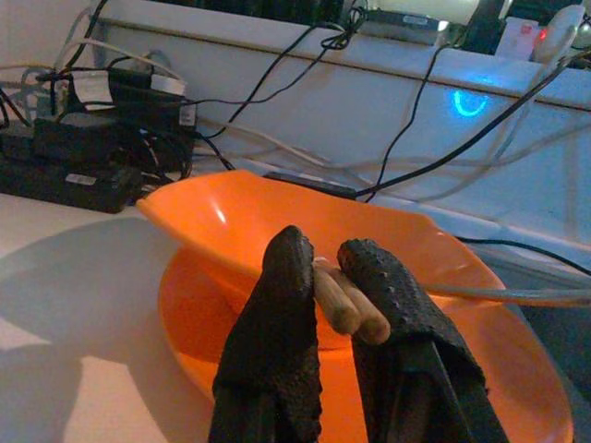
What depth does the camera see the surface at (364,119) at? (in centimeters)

approximately 50.8 cm

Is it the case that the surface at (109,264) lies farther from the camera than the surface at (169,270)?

yes

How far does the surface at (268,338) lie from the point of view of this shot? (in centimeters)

approximately 6.2 cm

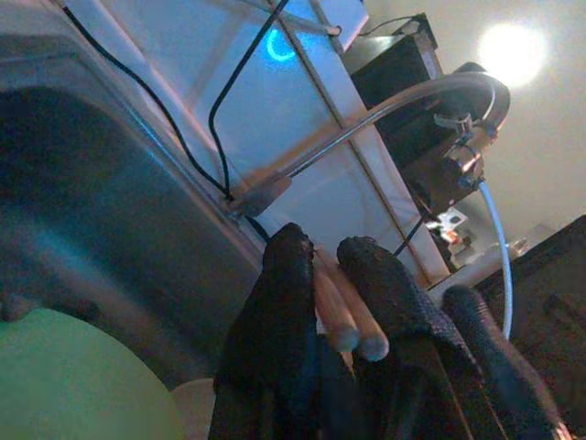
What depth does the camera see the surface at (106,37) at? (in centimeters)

approximately 40.1 cm

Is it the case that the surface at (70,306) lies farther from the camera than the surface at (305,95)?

no

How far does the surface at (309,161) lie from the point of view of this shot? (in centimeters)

approximately 47.9 cm

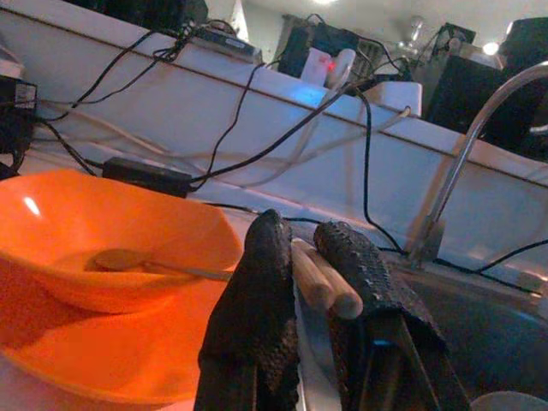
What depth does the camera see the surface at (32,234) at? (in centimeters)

approximately 25.4 cm

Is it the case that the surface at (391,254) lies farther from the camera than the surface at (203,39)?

yes

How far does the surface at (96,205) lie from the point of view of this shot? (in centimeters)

approximately 31.6 cm

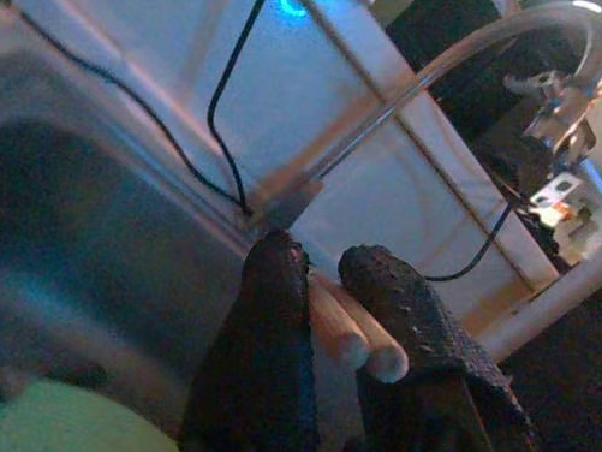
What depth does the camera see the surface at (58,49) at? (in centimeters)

approximately 39.5 cm

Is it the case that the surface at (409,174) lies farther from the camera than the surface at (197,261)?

yes

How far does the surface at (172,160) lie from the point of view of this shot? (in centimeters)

approximately 45.1 cm

